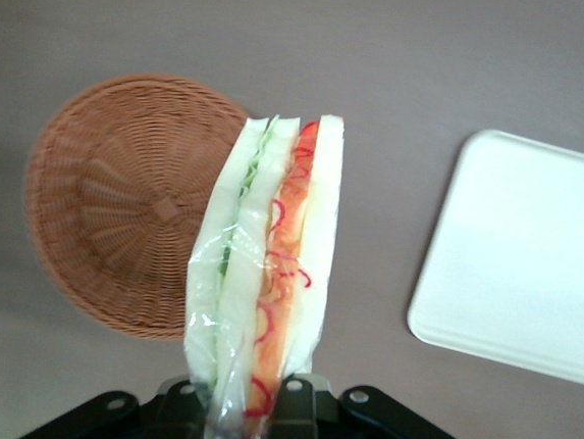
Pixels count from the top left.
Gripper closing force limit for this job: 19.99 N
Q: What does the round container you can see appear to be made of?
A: It seems to be made of woven wicker or a similar woven material.
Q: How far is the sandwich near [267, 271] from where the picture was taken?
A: 12.9 centimetres
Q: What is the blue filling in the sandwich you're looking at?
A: It isn't blue; the filling is orange-red and green.
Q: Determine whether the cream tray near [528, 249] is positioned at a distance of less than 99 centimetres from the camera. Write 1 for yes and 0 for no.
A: 1
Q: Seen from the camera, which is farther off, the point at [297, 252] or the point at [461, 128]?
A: The point at [461, 128]
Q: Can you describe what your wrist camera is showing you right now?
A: I see a wrapped sandwich right in front of my dark gripper, above a plain grey surface. A round brown basket sits on the left, and a pale, flat tray with rounded corners is on the right, partly out of view. Both the basket and the tray look empty.
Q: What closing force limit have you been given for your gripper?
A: My gripper's closing force limit is 19.99 N.
